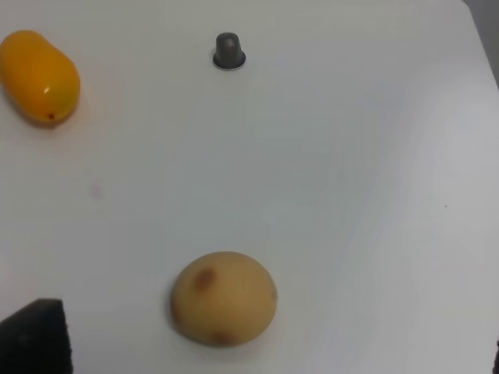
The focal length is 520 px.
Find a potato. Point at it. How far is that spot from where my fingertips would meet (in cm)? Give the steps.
Where the fingertips would meet: at (287, 335), depth: about 12.0 cm
Potato: at (224, 297), depth: about 34.8 cm
Forward = object depth - fingertip depth = 34.8 - 12.0 = 22.8 cm
Right of the fingertips: about -3.7 cm
Down from the fingertips: about 3.1 cm
Total distance = sqrt(forward^2 + right^2 + down^2) = sqrt(22.8^2 + (-3.7)^2 + 3.1^2) = 23.3 cm
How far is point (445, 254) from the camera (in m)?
0.428
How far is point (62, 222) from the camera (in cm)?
43.6
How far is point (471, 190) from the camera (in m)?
0.468
